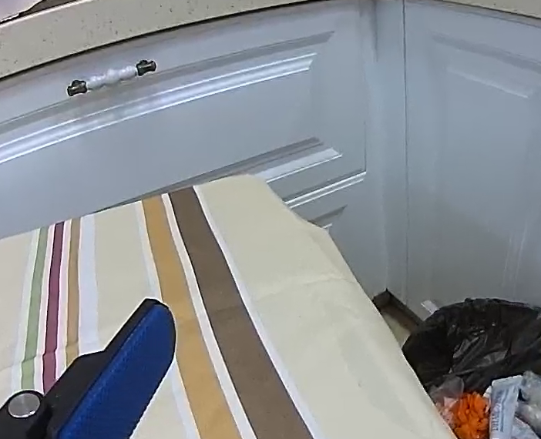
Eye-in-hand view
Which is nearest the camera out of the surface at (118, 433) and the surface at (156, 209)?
The surface at (118, 433) is the nearer one.
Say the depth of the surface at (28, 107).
Depth: 0.538 meters.
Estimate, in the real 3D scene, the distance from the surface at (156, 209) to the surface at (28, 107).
That's roughly 0.228 meters.
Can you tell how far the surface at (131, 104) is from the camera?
The camera is 0.601 meters from the surface at (131, 104).
